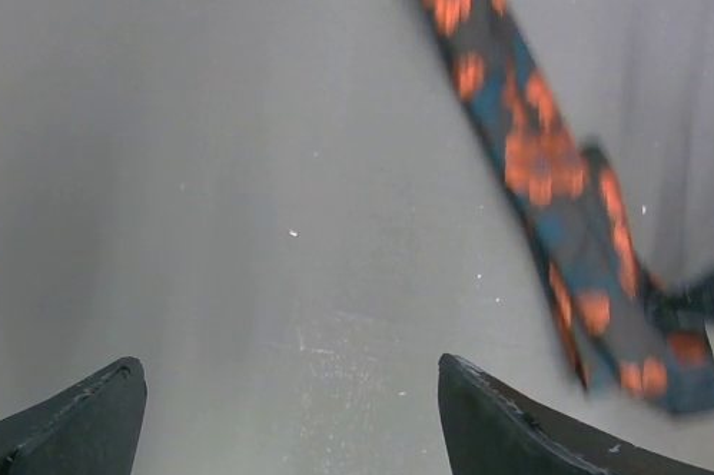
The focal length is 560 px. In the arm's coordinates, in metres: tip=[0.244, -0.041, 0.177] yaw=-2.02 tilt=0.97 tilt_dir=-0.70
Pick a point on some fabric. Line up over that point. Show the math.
Fabric: at (636, 335)
Spot straight below the gripper: (192, 348)
Error right in the image ≈ 0.298 m
Error up in the image ≈ 0.004 m
Image right, in the arm's axes = (cos(yaw), sin(yaw)) = (cos(-2.02), sin(-2.02)) = (-0.434, -0.901)
Image up, in the arm's axes = (-sin(yaw), cos(yaw)) = (0.901, -0.434)
Move = error right × image right + error up × image up = 0.298 × (-0.434, -0.901) + 0.004 × (0.901, -0.434) = (-0.126, -0.270) m
Goal = tip + move = (0.244, -0.041) + (-0.126, -0.270) = (0.118, -0.311) m
Length of the move = √((-0.126)² + (-0.270)²) = 0.298 m
Lined up to begin with (within 0.02 m)? 0.298 ≥ 0.02, so no
